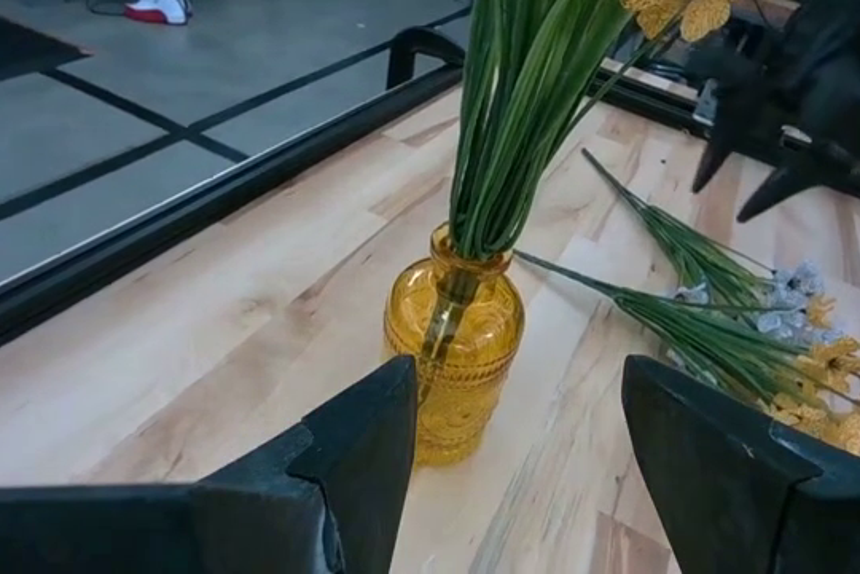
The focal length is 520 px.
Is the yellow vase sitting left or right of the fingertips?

left

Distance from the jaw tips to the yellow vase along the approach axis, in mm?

roughly 105mm

